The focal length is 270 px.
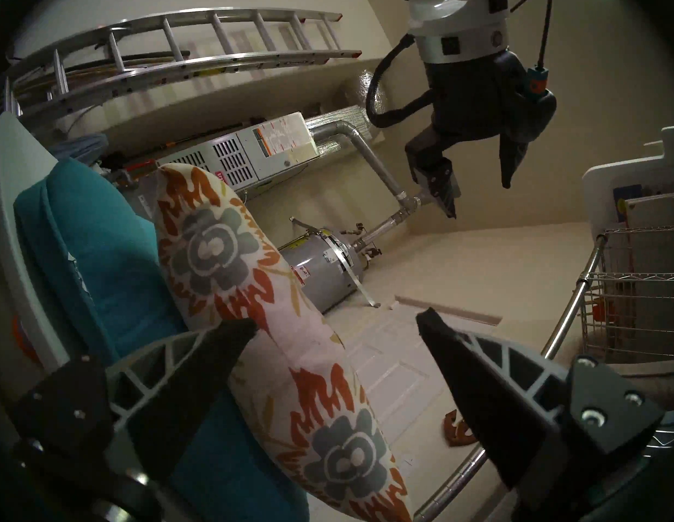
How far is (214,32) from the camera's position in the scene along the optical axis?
1.368m

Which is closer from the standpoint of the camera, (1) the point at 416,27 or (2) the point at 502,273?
(1) the point at 416,27

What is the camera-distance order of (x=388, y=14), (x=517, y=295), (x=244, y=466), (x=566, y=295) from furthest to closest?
(x=388, y=14)
(x=517, y=295)
(x=566, y=295)
(x=244, y=466)

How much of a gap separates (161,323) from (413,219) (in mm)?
3085

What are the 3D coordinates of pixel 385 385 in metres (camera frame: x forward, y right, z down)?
(1.271, 0.238, 0.614)

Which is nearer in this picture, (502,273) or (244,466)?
(244,466)

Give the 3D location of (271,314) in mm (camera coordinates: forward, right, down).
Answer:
(182, -45, 37)

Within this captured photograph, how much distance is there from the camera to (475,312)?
1414 millimetres

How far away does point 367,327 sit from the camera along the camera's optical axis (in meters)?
1.830

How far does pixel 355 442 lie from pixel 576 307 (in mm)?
576

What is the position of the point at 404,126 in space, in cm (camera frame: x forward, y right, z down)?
(247.9, 66.5, -132.1)

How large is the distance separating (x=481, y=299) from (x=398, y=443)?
938mm

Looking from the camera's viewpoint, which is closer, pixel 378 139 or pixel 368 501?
pixel 368 501

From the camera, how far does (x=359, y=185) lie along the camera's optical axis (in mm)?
2887

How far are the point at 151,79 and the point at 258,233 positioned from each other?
1.492 metres

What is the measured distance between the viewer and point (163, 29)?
1185mm

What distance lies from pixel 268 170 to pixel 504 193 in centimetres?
186.9

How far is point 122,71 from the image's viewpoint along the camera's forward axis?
0.991 metres

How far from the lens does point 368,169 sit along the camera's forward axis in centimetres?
294.1

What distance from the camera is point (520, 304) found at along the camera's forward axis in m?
1.285

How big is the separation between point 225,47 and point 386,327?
6.551 feet

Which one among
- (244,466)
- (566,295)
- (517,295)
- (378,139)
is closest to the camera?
(244,466)

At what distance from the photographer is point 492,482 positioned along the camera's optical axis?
0.638 m
